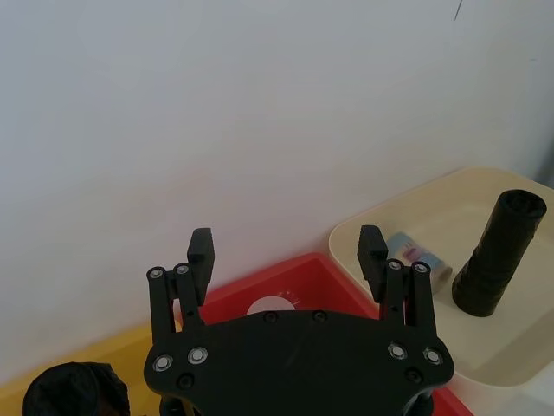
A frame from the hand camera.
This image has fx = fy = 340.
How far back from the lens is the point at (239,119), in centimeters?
About 29 cm.
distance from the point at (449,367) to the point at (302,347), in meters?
About 0.04 m.
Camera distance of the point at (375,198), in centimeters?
About 47 cm.
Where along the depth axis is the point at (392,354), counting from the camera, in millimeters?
About 103 mm.
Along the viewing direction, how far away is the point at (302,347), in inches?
About 4 in.
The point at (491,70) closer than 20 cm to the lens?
No.
